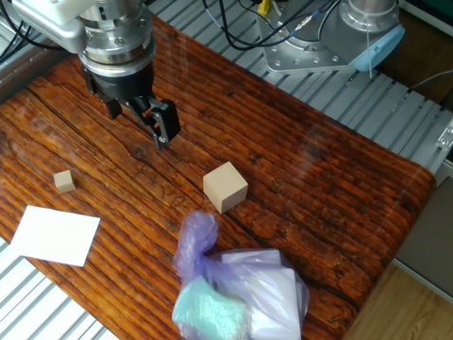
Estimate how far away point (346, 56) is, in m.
0.903
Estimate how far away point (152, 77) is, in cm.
54.4
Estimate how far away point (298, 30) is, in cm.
97.8
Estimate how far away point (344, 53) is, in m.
0.902
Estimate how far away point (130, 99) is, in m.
0.561
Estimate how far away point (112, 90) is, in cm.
52.1
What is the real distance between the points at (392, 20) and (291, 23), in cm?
23.1
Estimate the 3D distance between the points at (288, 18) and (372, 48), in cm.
22.1
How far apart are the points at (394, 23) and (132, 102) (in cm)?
55.9
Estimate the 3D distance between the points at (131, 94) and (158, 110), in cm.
3.6
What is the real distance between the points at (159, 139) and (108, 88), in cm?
11.5
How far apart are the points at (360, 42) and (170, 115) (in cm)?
48.6
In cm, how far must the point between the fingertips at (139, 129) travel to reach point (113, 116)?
4.4
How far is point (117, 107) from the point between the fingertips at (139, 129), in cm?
4.7
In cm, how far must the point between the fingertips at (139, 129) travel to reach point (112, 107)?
5.0
